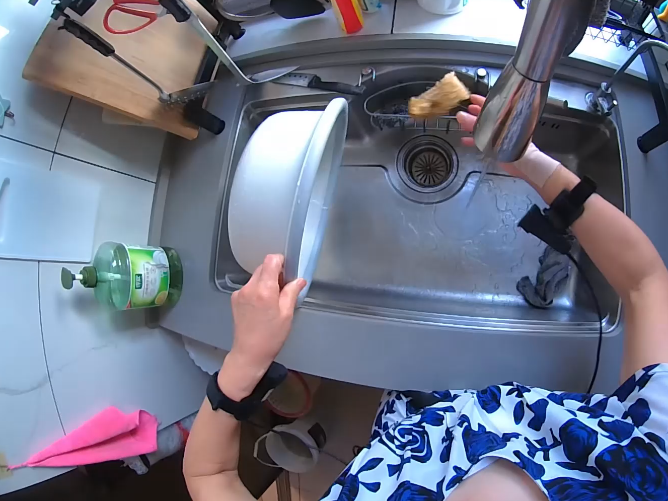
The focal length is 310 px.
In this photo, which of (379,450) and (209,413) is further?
(209,413)

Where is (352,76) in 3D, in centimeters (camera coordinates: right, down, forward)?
(2.4, -32.3, 51.2)

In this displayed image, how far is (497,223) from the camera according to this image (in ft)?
1.969

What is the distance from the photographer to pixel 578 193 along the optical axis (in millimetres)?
264

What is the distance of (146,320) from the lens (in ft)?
2.024

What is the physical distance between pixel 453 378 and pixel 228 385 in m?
0.317

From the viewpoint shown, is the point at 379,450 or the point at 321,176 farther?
the point at 321,176

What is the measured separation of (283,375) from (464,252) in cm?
45.7

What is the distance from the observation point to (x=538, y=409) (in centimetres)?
21.7

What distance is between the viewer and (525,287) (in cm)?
55.9

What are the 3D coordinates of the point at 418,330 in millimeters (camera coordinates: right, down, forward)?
(118, 115, 419)

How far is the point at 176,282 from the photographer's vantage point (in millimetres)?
613

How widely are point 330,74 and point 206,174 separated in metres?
0.318

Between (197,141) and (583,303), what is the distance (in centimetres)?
90.9

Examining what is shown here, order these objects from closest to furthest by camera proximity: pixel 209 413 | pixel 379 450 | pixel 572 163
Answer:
1. pixel 379 450
2. pixel 209 413
3. pixel 572 163

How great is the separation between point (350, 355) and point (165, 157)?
57.8 cm

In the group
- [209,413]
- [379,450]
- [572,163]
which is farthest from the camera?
[572,163]

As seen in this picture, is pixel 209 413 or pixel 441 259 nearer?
pixel 209 413

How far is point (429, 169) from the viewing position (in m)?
0.724

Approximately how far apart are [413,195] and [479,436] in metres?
0.534

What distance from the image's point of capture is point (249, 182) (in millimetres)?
353

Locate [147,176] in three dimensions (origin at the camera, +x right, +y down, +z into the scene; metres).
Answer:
(-0.436, -0.161, 0.603)

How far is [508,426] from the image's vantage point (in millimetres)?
236
